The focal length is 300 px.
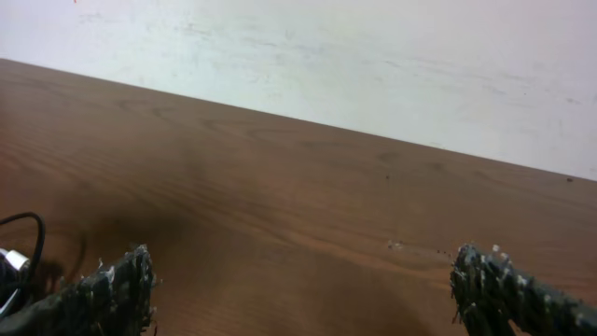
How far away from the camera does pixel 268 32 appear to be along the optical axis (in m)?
0.57

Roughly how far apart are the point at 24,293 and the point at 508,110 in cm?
68.4

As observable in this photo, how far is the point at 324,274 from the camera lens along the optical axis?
299 mm

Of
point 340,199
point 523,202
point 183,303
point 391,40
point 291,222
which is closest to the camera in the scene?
point 183,303

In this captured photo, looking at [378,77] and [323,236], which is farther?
[378,77]

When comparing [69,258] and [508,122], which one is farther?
[508,122]

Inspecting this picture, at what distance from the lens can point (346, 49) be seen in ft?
1.80

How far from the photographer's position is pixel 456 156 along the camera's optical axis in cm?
56.4

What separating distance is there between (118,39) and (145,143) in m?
0.33

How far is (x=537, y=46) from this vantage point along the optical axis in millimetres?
477

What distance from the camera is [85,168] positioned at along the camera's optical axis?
15.88 inches

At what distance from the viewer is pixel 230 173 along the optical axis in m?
0.43

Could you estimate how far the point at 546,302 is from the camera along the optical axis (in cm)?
6.3

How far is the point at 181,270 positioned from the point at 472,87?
0.54 metres

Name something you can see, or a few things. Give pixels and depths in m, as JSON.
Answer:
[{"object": "white wall", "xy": [374, 56], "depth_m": 0.541}]

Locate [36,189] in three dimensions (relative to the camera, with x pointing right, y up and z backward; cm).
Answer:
(-30.9, -2.8, -35.7)

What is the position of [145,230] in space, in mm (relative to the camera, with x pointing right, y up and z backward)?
(-161, -68, -323)

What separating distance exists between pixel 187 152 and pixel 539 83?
0.59 metres
